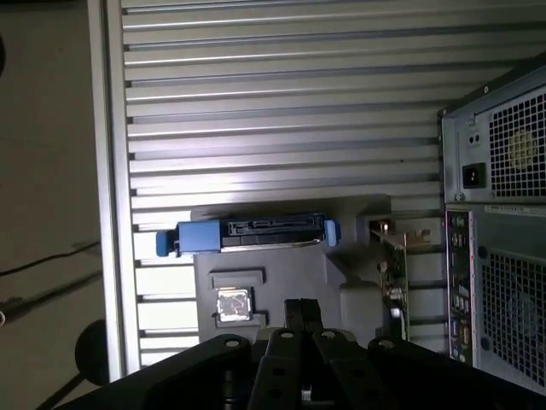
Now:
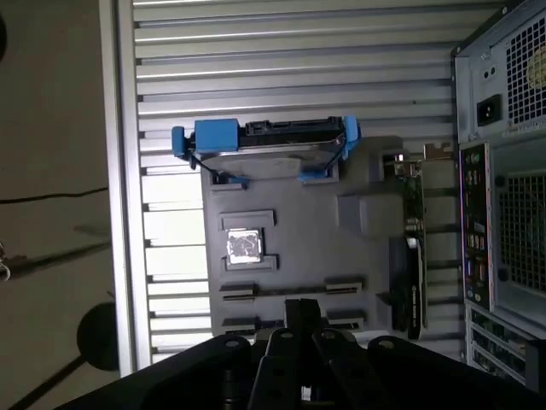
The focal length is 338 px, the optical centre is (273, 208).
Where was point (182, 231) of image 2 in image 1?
[174, 287]
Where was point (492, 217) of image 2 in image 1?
[476, 285]
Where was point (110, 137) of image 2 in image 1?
[102, 195]
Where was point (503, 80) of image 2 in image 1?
[487, 151]
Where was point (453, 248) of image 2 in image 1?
[440, 305]
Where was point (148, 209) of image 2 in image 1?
[140, 265]
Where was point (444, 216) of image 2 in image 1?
[430, 273]
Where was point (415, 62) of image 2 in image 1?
[403, 121]
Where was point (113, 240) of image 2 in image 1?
[106, 295]
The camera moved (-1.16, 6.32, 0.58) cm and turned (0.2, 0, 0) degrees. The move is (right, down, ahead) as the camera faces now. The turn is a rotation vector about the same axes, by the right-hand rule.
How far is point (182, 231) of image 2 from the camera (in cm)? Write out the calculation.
Same point in image 1: (174, 287)
Lens distortion: small
Corrected for the turn = (174, 287) rotated by (-0.2, 0, 0) degrees = (174, 288)
Shift in y = 288 − 231 = 57 px
Pixels from centre = 288 − 208 = 80 px
Depth = (focal length × move down − pixels from centre × move ahead) ÷ shift = (338 × 6.32 − 80 × 0.58) ÷ 57 = (2136.16 − 46.4) ÷ 57 = 2089.76 ÷ 57 = 36.7 cm
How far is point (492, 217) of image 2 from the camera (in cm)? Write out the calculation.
Same point in image 1: (476, 285)
Lens distortion: small
Corrected for the turn = (476, 285) rotated by (-0.2, 0, 0) degrees = (476, 286)
Shift in y = 286 − 217 = 69 px
Pixels from centre = 286 − 208 = 78 px
Depth = (focal length × move down − pixels from centre × move ahead) ÷ shift = (338 × 6.32 − 78 × 0.58) ÷ 69 = (2136.16 − 45.24) ÷ 69 = 2090.92 ÷ 69 = 30.3 cm
